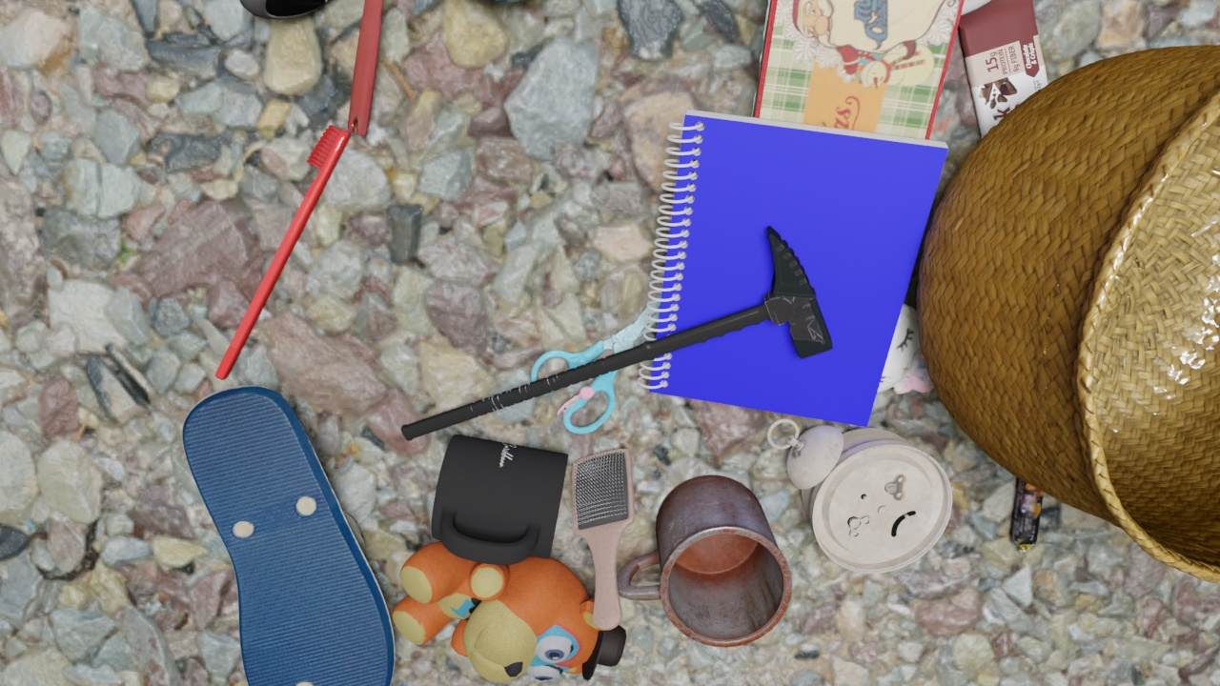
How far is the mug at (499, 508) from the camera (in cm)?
63.2
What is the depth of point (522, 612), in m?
0.61
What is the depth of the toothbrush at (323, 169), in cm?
64.4
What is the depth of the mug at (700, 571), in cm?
64.5
